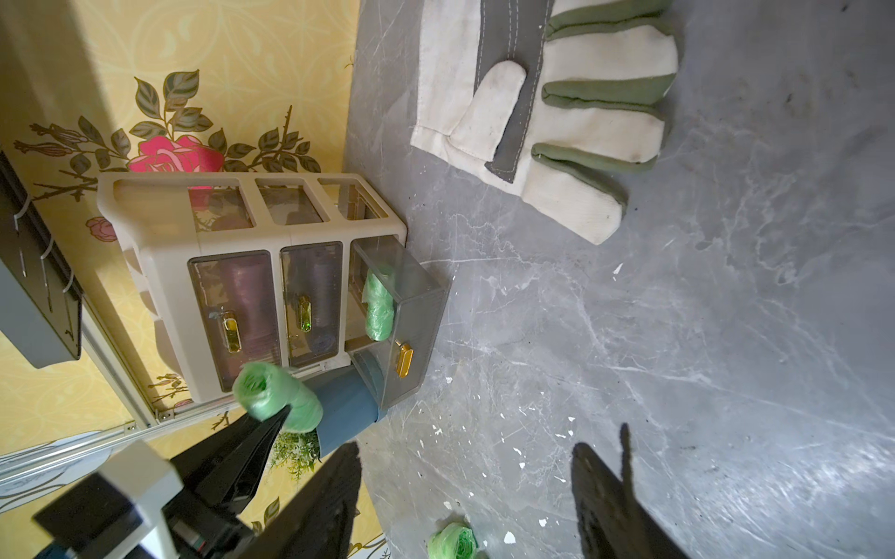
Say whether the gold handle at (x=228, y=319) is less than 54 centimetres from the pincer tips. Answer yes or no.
yes
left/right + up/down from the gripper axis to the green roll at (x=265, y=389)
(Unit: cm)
left by 16.2 centimetres, down by 10.6 centimetres
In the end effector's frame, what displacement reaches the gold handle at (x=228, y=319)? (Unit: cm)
left by 24.4 centimetres, down by 9.4 centimetres, forward by 21.5 centimetres
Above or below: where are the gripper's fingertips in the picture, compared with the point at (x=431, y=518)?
above
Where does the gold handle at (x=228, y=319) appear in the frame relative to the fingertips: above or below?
above
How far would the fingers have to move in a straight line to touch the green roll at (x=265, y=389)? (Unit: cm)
23.6 centimetres
